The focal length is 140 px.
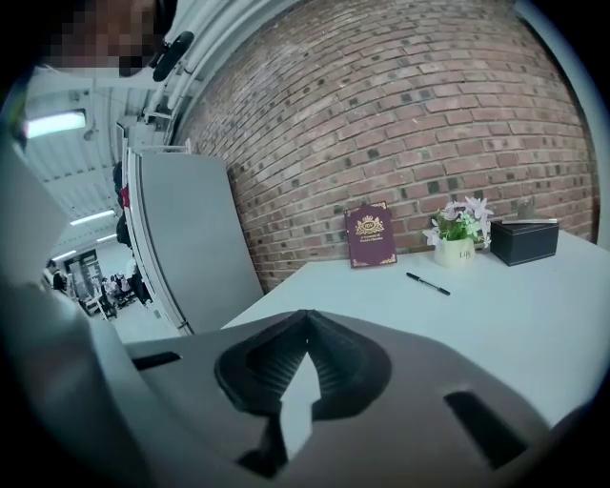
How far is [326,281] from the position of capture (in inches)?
19.07

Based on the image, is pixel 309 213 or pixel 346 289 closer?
pixel 346 289

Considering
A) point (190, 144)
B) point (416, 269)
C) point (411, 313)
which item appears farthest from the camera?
point (190, 144)

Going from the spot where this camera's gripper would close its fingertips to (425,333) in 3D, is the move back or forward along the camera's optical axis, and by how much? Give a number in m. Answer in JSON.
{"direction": "forward", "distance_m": 0.071}

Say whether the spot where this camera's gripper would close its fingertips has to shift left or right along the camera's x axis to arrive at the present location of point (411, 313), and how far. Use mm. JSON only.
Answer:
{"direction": "right", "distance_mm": 215}

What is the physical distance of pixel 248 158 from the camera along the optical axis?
29.87 inches

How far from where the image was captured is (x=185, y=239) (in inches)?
21.95

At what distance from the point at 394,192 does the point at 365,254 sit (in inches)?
10.14

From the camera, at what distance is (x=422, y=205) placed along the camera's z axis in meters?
0.429

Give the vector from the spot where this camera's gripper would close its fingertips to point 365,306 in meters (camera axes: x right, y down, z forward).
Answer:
(0.143, 0.105, 0.199)

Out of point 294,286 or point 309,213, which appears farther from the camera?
point 309,213

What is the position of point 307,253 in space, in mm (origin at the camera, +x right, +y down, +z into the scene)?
(-1, 72, 736)

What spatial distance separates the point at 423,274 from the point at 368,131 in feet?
1.740

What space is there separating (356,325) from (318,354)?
38 mm

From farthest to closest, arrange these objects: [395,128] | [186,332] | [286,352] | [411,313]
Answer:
1. [186,332]
2. [395,128]
3. [411,313]
4. [286,352]

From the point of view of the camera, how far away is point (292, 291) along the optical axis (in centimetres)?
48.4

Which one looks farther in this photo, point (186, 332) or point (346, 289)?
point (186, 332)

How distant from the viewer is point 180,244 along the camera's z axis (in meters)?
0.536

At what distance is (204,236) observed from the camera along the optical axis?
2.108ft

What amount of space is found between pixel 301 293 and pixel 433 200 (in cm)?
56.4

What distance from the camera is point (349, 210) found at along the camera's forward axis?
52.4 centimetres

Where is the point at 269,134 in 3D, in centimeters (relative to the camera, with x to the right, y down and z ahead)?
(-20.3, -55.1, 64.8)

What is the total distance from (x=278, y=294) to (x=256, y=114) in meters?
0.940

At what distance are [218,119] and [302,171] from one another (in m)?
0.911

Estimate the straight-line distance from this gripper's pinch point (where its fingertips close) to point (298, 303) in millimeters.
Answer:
322

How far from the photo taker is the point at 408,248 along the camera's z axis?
492 millimetres

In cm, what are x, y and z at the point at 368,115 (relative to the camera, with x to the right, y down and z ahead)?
(23.1, -47.0, 42.3)
